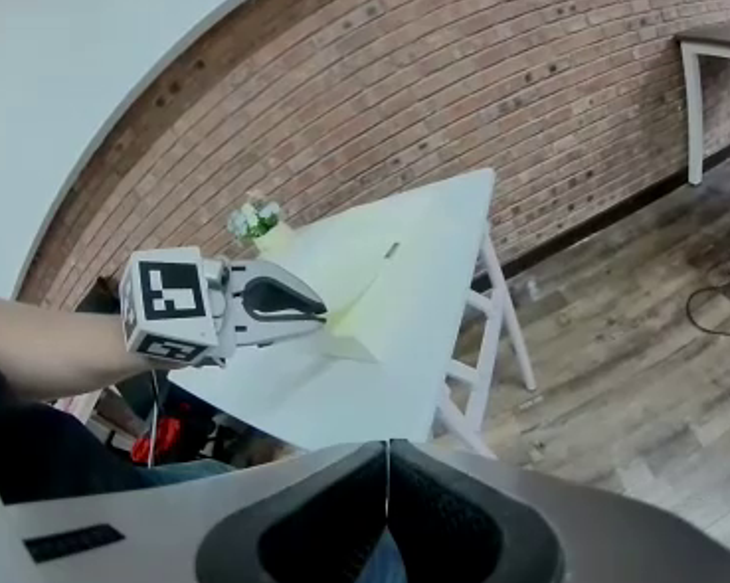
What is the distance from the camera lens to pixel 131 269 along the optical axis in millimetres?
212

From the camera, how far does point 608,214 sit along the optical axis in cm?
115.5

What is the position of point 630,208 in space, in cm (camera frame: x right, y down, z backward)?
(129.2, -42.0, -113.3)

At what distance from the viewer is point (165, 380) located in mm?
1208

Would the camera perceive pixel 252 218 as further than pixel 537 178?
No

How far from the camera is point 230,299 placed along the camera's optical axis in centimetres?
28.9

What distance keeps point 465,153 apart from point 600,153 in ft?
2.060

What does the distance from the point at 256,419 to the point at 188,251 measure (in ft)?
0.983

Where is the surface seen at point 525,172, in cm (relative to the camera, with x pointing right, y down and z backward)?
(63.2, -47.9, -105.4)

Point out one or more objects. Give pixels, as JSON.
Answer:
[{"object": "folder", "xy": [357, 275]}]

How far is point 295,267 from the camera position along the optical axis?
764 millimetres

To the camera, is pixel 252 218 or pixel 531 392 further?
pixel 531 392

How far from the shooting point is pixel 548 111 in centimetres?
91.2

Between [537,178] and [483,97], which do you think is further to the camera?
[537,178]

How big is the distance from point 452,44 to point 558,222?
87.4cm

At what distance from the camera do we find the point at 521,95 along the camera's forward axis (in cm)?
88.4

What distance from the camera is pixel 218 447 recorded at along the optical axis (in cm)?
140.0

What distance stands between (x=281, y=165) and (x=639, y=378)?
1.424m
